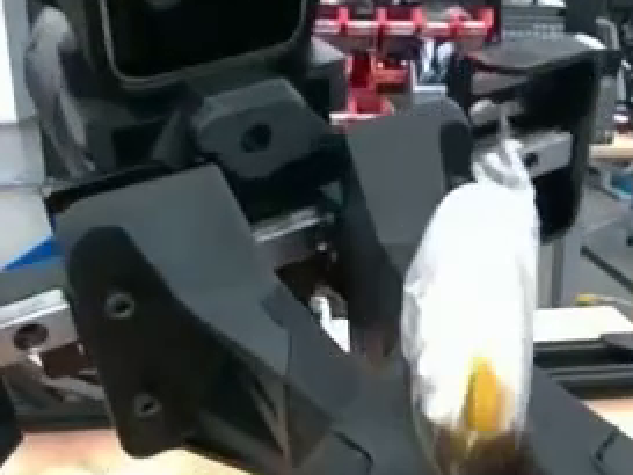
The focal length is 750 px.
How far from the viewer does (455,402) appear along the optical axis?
7.6 centimetres

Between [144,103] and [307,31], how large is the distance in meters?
0.038

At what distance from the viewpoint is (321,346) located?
0.122 metres

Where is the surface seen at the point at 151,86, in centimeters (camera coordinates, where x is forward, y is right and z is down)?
(15.4, -3.3, -3.0)

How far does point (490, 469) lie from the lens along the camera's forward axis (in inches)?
2.92

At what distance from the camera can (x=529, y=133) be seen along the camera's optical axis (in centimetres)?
18.9

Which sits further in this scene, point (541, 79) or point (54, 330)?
point (541, 79)

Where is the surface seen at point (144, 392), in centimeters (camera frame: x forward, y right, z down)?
(14.1, -3.1, 2.9)

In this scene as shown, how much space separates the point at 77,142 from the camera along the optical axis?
0.164 metres

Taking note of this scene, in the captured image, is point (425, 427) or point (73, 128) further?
point (73, 128)

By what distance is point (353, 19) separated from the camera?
2095 mm

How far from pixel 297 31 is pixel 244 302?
0.221 ft

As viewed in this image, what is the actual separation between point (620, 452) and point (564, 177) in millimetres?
139

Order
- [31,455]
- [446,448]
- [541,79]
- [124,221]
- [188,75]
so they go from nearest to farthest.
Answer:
1. [446,448]
2. [124,221]
3. [188,75]
4. [541,79]
5. [31,455]

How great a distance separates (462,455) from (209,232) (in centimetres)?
7.0

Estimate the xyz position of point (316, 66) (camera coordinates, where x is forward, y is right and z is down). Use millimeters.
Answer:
(169, 0, -39)

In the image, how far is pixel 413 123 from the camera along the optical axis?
0.490 feet

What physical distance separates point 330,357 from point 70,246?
0.046 metres

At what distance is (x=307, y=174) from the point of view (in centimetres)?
16.3

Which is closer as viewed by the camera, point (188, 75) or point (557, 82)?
point (188, 75)

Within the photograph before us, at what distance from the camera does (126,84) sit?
5.97 inches

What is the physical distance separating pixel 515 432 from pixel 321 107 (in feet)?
0.360

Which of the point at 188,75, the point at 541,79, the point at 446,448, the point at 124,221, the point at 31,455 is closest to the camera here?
the point at 446,448
